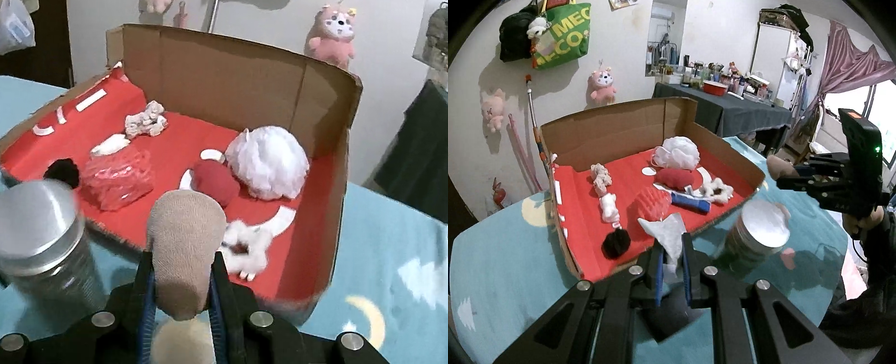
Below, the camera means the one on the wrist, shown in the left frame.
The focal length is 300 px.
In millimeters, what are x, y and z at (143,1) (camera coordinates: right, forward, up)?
(-350, 1196, 857)

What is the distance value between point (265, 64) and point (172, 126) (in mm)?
161

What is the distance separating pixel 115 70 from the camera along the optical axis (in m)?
0.418

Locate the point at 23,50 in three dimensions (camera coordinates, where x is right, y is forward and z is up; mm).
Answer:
(-993, 1167, 689)

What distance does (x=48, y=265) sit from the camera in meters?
0.120

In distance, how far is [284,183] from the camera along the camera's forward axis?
0.319 m

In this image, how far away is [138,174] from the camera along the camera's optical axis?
27.6 centimetres

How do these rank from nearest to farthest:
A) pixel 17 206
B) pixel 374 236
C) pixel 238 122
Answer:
pixel 17 206 → pixel 374 236 → pixel 238 122

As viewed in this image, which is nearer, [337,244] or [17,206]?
[17,206]

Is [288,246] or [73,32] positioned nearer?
[288,246]

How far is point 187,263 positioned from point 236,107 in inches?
13.78

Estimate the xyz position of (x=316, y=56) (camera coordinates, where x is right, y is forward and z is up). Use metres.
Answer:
(0.362, 1.024, 0.468)

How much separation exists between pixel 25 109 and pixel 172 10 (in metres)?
1.004

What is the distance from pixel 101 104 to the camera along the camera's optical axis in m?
0.400

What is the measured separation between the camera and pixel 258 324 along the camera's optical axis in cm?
7.5

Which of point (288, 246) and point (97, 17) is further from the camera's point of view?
point (97, 17)

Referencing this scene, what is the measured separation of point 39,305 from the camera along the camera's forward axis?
5.61 inches

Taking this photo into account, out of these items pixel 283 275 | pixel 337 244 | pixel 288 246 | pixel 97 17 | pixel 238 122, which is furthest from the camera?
pixel 97 17

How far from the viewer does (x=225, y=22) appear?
1.147m

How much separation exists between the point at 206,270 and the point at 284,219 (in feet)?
0.771

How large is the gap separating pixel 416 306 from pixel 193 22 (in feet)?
4.274

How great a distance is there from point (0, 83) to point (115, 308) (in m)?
0.691

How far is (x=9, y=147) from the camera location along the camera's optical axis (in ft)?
0.895
